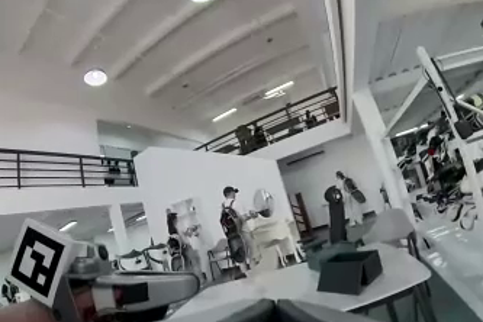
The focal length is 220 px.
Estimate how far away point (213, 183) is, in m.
4.96
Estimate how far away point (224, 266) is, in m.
4.97
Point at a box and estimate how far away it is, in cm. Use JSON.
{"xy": [350, 270], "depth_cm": 78.2}
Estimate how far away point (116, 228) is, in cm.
484.9
